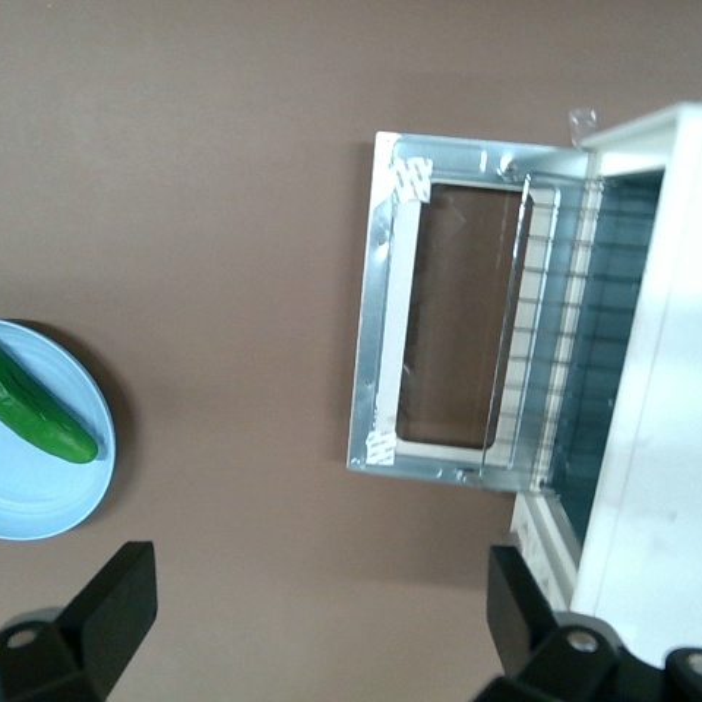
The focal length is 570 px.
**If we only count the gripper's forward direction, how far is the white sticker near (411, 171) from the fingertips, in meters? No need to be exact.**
About 0.31 meters along the axis.

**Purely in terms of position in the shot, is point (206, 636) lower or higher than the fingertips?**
In the shot, point (206, 636) appears lower than the fingertips.

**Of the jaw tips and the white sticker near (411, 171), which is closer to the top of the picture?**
The white sticker near (411, 171) is nearer the top of the picture than the jaw tips.

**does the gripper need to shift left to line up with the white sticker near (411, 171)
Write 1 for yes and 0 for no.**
0

